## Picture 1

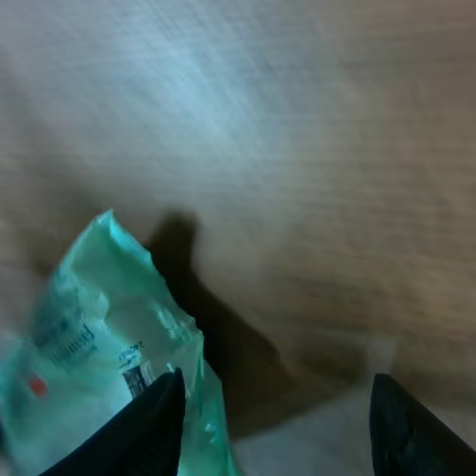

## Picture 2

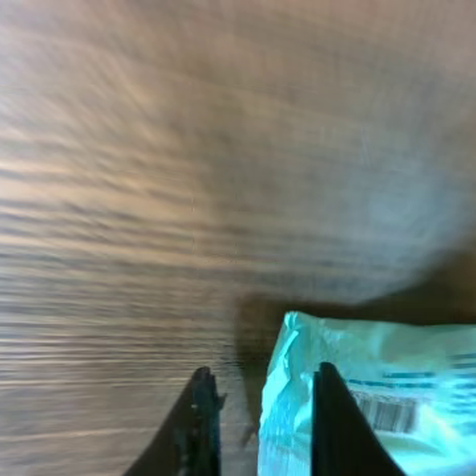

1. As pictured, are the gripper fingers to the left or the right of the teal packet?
left
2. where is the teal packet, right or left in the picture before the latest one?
left
